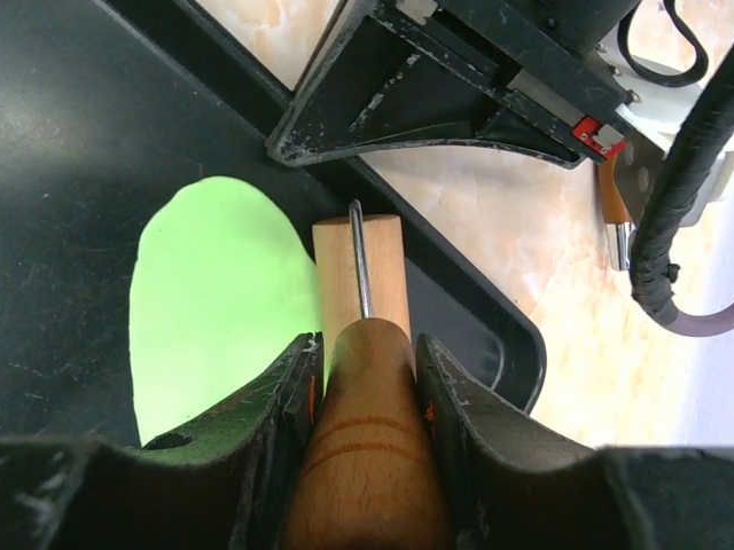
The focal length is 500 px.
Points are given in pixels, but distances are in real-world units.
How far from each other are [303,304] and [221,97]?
97mm

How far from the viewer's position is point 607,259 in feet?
1.223

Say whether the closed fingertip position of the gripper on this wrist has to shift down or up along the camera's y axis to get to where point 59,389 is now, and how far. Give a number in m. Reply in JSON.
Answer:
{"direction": "down", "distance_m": 0.022}

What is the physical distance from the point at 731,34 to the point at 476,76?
409 millimetres

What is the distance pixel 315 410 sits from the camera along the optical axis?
11.9 centimetres

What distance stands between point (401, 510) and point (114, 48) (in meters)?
0.188

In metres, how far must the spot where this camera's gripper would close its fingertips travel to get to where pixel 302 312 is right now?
0.094

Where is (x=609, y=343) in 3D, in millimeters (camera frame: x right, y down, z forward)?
(196, 55, 392)

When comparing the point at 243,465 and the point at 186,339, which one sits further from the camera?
the point at 186,339

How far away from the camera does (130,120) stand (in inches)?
7.52

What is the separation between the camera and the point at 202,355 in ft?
0.713

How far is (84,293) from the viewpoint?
0.629 ft

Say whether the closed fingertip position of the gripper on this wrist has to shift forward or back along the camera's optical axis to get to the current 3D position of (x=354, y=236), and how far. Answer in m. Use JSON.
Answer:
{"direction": "forward", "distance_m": 0.056}

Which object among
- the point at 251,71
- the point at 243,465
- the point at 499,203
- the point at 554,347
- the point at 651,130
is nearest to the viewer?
the point at 243,465

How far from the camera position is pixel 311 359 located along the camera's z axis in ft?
0.408

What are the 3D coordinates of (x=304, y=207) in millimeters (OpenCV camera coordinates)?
(-29, -31, 233)

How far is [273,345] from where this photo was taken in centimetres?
23.3

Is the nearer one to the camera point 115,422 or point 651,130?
point 651,130

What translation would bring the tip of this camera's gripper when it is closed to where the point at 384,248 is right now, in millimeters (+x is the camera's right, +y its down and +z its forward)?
(7, -33, 67)

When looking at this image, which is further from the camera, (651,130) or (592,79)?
(651,130)

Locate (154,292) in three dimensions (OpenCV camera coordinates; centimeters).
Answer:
(-8.7, 0.7, 20.4)

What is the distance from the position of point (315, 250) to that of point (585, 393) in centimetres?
27.7

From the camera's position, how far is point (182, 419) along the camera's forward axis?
0.217m

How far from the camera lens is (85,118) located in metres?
0.183

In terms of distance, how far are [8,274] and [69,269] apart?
0.061ft

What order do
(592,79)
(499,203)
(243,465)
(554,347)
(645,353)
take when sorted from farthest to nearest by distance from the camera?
1. (645,353)
2. (554,347)
3. (499,203)
4. (592,79)
5. (243,465)

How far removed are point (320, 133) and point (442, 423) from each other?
0.438 feet
